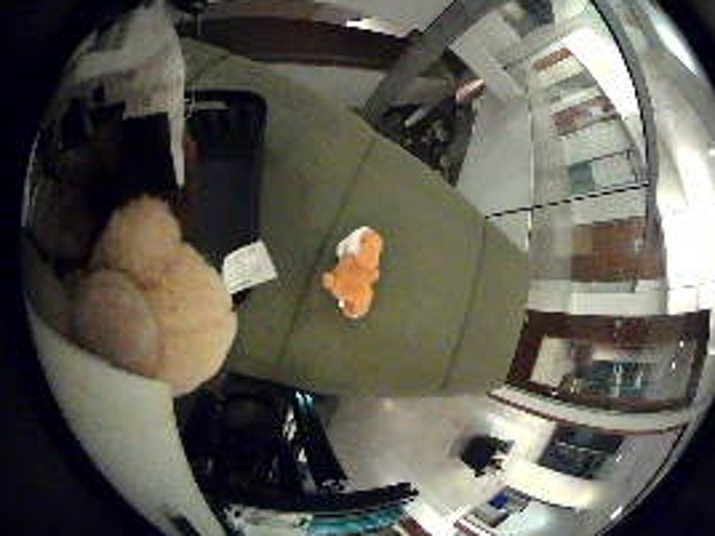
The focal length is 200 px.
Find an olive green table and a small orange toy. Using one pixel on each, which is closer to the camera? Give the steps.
Olive green table: pixel (385, 185), depth ≈ 56.2 cm
Small orange toy: pixel (353, 270), depth ≈ 41.5 cm
Comparison: 41.5 < 56.2
Closer: small orange toy
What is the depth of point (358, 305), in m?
0.425
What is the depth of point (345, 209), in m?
0.497
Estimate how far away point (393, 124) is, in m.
4.898
